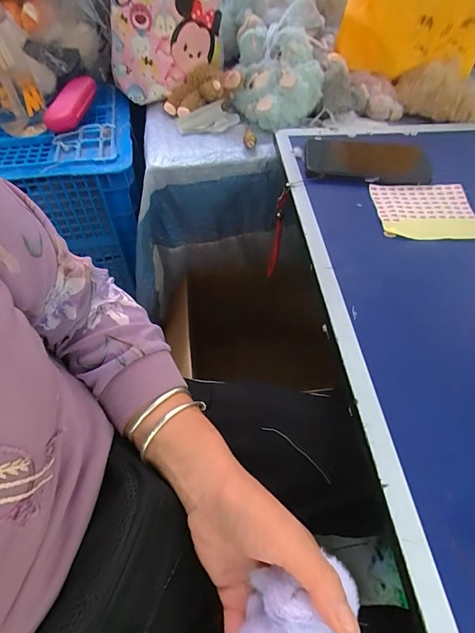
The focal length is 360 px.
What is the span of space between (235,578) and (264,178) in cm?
51.5

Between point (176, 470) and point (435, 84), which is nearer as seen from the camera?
point (176, 470)

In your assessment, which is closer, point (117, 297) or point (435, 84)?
point (117, 297)

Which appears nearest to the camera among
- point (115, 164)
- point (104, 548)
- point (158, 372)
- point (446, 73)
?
point (104, 548)

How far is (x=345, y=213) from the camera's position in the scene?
0.445 metres

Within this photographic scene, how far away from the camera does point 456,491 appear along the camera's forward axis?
0.523 m

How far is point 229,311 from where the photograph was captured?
873 millimetres

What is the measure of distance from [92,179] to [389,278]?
0.451 m

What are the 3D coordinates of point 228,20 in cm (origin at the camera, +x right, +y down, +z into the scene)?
(-1.6, -54.5, 65.6)

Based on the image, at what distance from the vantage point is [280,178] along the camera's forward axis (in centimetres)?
55.8

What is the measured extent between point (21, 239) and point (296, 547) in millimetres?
269

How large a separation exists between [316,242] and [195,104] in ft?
1.144

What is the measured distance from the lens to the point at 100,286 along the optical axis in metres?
0.344

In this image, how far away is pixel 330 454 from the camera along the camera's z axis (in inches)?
14.56

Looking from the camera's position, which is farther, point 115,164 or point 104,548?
point 115,164

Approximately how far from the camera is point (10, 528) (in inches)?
7.49

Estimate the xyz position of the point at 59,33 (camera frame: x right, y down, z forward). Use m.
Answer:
(-0.306, -0.488, 0.615)

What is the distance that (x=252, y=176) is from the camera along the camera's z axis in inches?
22.33

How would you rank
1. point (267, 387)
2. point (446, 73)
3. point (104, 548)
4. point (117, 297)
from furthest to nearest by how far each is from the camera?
point (446, 73) > point (267, 387) > point (117, 297) > point (104, 548)

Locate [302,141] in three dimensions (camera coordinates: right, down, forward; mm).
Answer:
(98, -264, 537)

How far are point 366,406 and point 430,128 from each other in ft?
1.618

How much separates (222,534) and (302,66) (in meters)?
0.626

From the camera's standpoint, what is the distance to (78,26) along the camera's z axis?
24.64 inches
